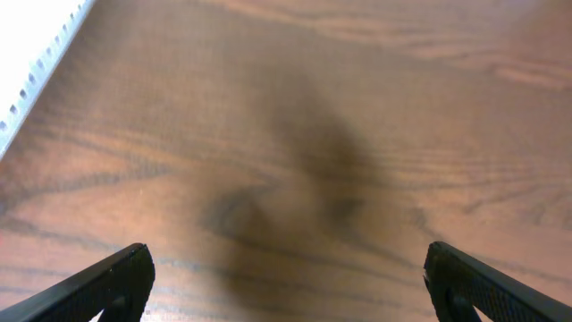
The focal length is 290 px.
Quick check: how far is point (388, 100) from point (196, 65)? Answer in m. 0.189
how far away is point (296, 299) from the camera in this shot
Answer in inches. 8.0
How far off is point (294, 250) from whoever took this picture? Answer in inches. 8.5
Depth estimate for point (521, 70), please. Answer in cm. 35.5
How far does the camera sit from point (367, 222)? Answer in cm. 23.7
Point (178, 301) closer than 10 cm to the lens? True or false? false
